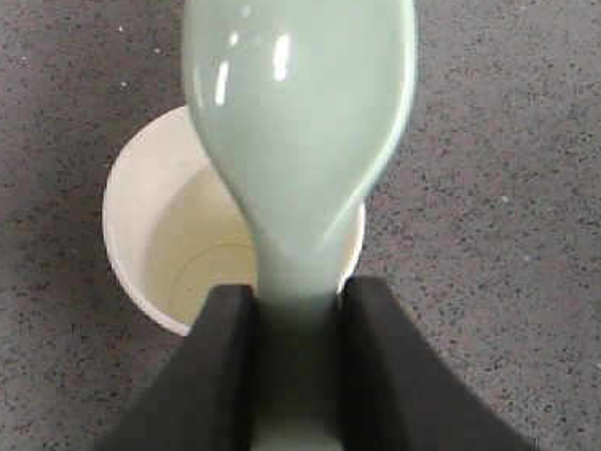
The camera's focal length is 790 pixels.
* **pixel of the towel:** Towel not visible
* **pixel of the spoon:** column 298, row 59
